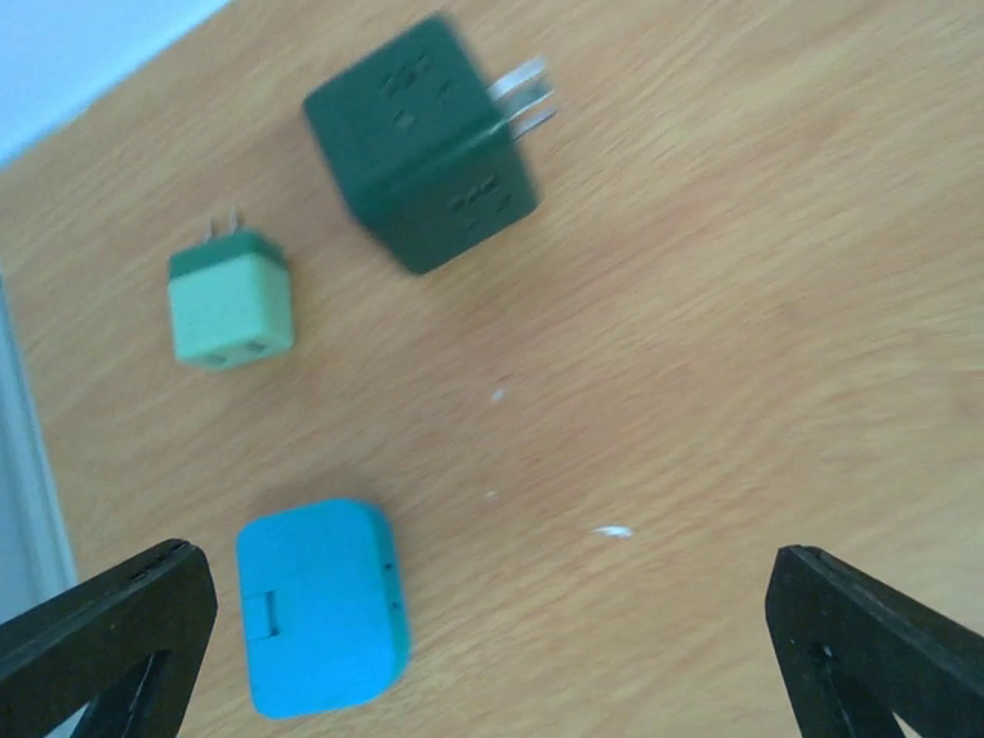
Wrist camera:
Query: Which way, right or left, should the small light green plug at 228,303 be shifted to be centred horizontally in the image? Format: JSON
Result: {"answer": "right"}
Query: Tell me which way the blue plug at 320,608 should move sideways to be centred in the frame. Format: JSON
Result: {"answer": "right"}
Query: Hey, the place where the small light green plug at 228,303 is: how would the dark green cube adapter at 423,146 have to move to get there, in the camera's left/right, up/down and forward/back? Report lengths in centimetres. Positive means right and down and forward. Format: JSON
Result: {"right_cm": -7.8, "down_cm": 4.2, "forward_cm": 4.6}
